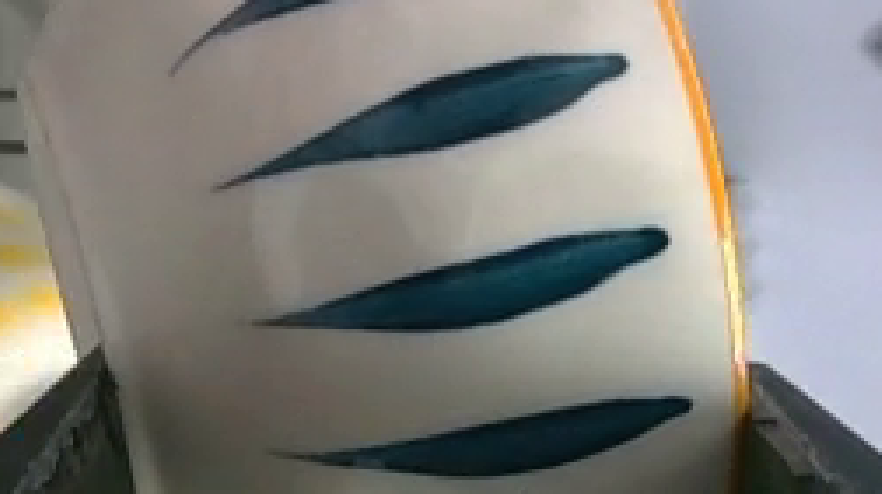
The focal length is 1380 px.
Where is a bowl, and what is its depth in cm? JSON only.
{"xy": [383, 197], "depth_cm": 11.5}
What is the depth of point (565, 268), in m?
0.12
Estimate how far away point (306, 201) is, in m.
0.12
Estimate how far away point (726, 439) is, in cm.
11.9
